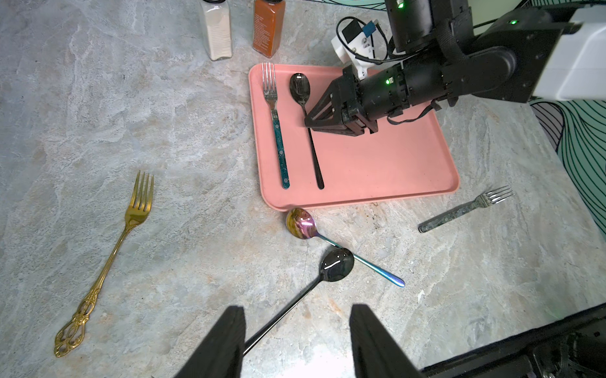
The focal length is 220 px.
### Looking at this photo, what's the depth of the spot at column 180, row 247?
286 mm

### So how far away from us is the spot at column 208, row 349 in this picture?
68 mm

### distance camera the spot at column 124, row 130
317 mm

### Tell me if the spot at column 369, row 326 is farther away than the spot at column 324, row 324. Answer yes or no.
no

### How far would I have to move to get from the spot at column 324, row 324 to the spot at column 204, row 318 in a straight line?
155 mm

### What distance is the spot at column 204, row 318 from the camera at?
268 mm

